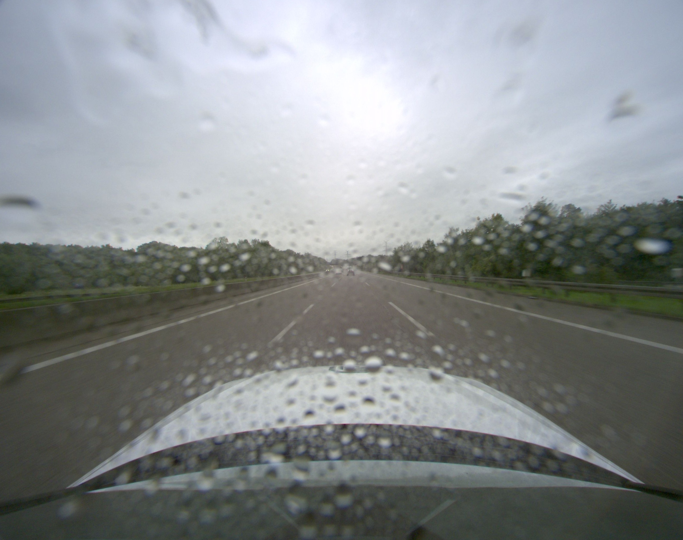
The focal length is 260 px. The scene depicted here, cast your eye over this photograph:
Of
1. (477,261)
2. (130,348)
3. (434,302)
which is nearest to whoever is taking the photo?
(130,348)

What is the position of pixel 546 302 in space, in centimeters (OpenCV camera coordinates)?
(843, 141, 1075)

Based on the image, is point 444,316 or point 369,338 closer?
point 369,338

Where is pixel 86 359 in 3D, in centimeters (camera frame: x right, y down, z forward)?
(-466, 161, 458)

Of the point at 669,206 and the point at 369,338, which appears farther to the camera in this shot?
the point at 669,206

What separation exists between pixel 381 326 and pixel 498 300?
769 centimetres

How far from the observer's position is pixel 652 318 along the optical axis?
23.5ft

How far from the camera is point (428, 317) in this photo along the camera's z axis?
25.9 ft

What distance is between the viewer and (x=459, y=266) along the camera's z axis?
96.3 ft

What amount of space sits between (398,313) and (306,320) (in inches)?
126

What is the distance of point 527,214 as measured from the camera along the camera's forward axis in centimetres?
2237

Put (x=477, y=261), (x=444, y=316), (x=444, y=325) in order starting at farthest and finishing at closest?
(x=477, y=261) > (x=444, y=316) > (x=444, y=325)

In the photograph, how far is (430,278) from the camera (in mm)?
31391

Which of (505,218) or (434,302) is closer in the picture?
(434,302)

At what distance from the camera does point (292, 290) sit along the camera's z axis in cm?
1971

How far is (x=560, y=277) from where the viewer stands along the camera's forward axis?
68.7 ft

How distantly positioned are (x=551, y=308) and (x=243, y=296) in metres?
15.6

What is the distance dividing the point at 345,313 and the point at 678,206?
6357cm

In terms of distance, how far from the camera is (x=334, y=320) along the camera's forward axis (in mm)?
7812

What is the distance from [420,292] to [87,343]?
15006mm

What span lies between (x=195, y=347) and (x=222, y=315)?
157 inches

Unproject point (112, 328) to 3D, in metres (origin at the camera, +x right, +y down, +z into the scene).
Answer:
(-7.13, 1.79, 7.79)

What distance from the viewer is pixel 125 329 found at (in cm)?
699
